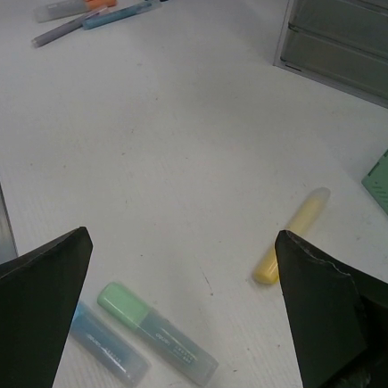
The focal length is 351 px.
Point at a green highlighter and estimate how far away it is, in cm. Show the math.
Pixel: (157, 332)
Edge pixels: (103, 288), (211, 376)
Size in pixels = √((211 − 103)² + (376 − 288)²) = 139 px
Actual size ≈ 12.0 cm
Distance from the camera = focal length × actual size / size in pixels = 351 × 12.0 / 139 = 30.3 cm
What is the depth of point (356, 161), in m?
0.39
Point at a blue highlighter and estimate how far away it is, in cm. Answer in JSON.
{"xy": [109, 344], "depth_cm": 29.5}
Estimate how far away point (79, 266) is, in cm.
13.6
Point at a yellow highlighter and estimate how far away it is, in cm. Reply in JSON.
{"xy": [306, 216], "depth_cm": 35.4}
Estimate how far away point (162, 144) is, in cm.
40.2
